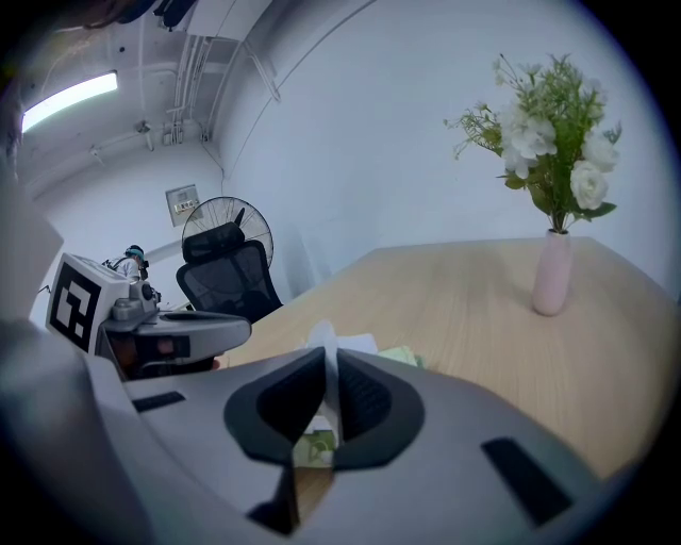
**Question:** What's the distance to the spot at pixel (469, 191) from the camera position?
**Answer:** 45.8 cm

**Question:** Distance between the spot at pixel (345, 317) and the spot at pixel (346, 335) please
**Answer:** 5.8 cm

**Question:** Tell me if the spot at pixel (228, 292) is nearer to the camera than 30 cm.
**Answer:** no

